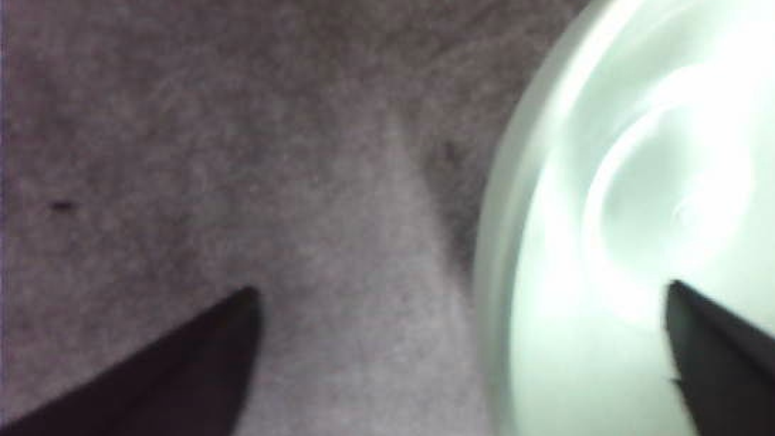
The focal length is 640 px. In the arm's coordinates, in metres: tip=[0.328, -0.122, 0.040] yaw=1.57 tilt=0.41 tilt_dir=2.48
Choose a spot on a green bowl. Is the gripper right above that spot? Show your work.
Green bowl: at (707, 135)
Going straight down, the gripper lands at: (448, 280)
Offset right in the image ≈ 0.058 m
Offset up in the image ≈ 0.031 m
Image right, in the arm's axes = (cos(yaw), sin(yaw)) = (cos(1.57), sin(1.57)) = (0.001, 1.000)
Image up, in the arm's axes = (-sin(yaw), cos(yaw)) = (-1.000, 0.001)
Move = offset right × image right + offset up × image up = 0.058 × (0.001, 1.000) + 0.031 × (-1.000, 0.001) = (-0.031, 0.058) m
Target = tip + move = (0.328, -0.122) + (-0.031, 0.058) = (0.297, -0.064) m
Distance to move = √((-0.031)² + 0.058²) = 0.066 m
Lined up (within 0.02 m)? 0.066 ≥ 0.02, so no
